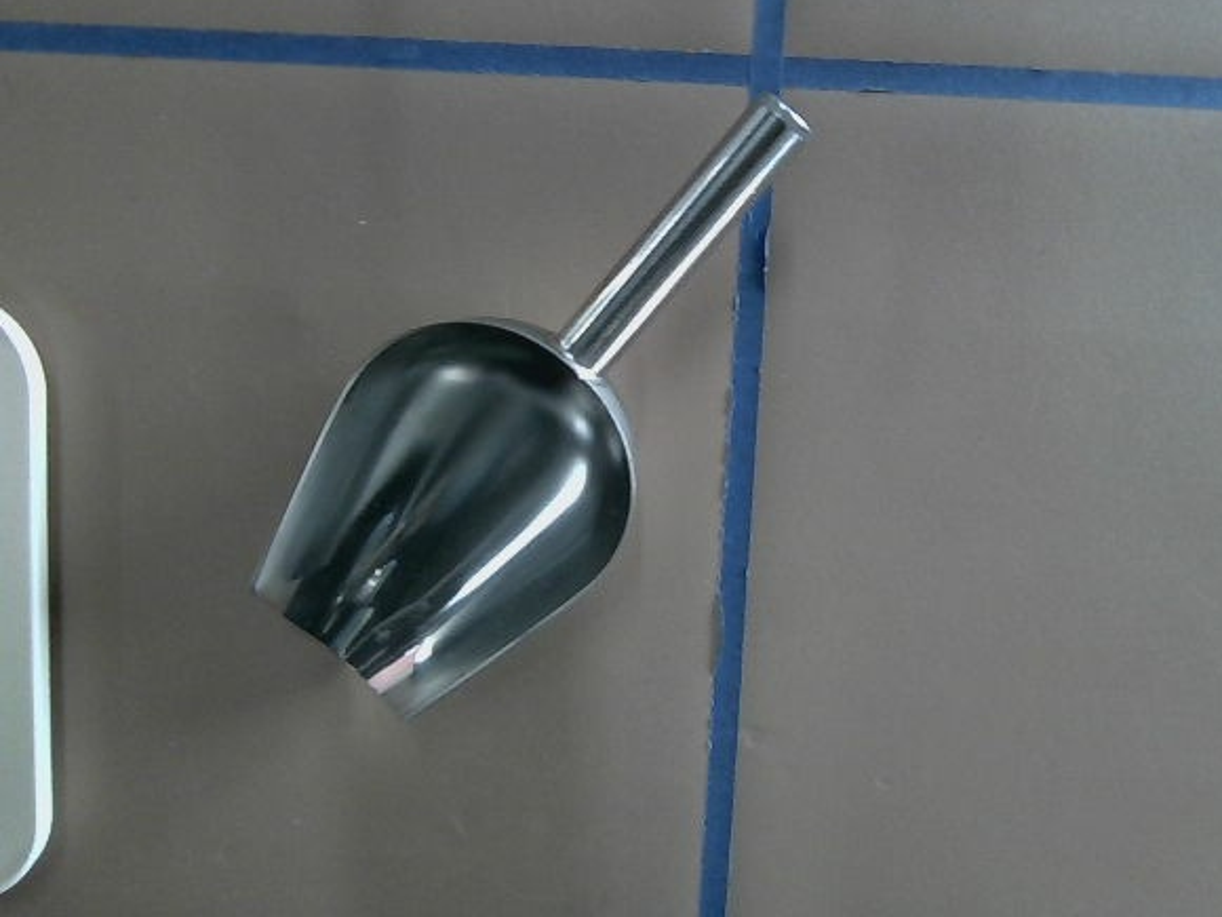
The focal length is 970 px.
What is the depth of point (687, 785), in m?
0.35
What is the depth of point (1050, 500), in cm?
33.3
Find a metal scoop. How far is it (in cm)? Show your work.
Location: (460, 504)
Edge pixels: (333, 650), (780, 103)
Apparent size = √((780 − 333)² + (650 − 103)²) = 706 px
Actual size ≈ 23.4 cm
Distance = focal length × actual size / apparent size = 970 × 23.4 / 706 = 32.2 cm
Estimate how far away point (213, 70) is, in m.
0.33
